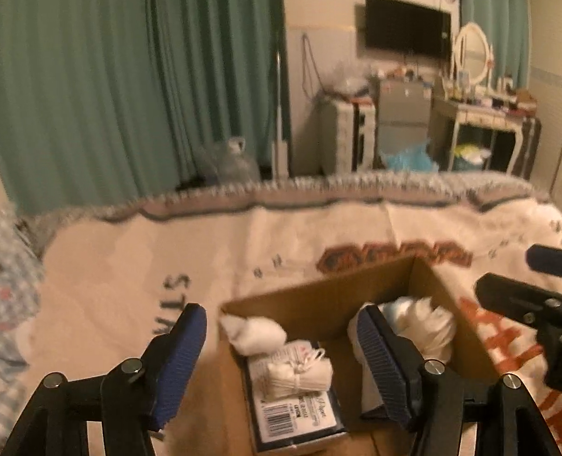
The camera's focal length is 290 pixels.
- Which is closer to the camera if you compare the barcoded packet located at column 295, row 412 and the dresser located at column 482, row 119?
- The barcoded packet.
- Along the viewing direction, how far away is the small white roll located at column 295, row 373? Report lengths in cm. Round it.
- About 23 cm.
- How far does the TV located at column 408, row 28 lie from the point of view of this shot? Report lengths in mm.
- About 1554 mm.
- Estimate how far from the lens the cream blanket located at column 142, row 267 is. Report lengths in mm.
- About 422 mm.
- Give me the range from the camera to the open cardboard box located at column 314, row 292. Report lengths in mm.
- About 276 mm.
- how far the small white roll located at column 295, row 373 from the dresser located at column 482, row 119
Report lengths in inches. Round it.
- About 85 in.
